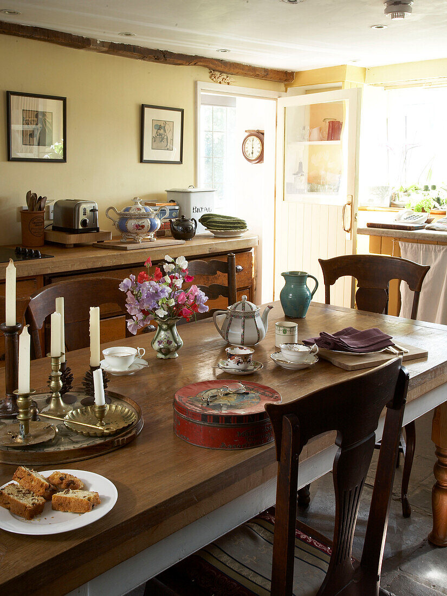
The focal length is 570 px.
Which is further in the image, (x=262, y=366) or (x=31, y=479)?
(x=262, y=366)

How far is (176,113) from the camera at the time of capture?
4164mm

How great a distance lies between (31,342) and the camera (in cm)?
198

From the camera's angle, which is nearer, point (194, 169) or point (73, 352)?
point (73, 352)

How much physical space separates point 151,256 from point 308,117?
221 centimetres

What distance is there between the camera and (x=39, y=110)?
341cm

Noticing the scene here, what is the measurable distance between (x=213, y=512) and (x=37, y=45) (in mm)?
3149

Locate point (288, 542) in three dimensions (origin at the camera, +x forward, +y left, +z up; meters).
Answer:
(0.95, -0.11, -0.41)

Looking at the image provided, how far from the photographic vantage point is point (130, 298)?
65.5 inches

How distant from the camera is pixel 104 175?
12.5 feet

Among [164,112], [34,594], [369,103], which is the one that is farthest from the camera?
[369,103]

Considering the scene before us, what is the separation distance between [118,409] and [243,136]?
4719 millimetres

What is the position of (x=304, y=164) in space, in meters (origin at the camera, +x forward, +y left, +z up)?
(4.88, -0.69, 1.14)

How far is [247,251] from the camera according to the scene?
406cm

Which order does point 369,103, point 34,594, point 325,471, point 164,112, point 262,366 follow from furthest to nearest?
1. point 369,103
2. point 164,112
3. point 262,366
4. point 325,471
5. point 34,594

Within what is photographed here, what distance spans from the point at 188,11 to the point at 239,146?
276cm

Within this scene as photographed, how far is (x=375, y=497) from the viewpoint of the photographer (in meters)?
1.22

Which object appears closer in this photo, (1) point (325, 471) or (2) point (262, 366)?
(1) point (325, 471)

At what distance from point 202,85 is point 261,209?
1.44 meters

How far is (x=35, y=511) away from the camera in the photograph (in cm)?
91

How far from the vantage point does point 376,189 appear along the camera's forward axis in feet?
17.5

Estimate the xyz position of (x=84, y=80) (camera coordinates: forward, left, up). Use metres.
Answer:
(3.62, 0.88, 1.38)

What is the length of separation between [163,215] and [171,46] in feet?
3.69
